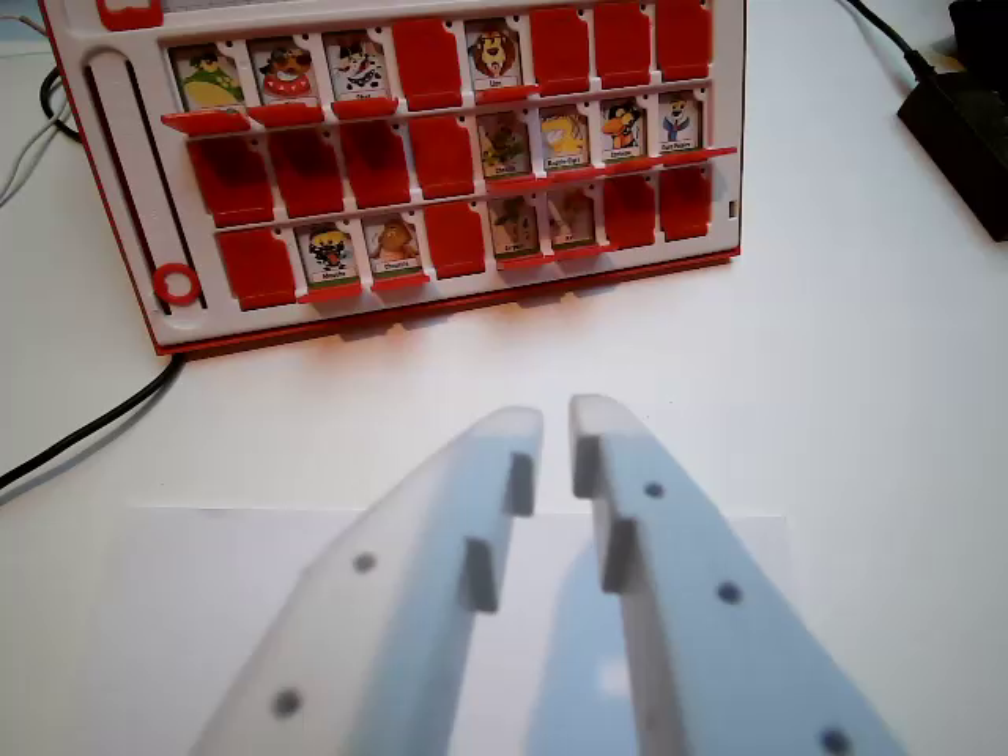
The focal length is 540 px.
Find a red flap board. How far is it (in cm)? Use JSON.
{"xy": [306, 169], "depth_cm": 24.8}
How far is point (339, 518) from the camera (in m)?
0.238
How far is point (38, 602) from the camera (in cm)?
21.6
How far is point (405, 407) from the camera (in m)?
0.265
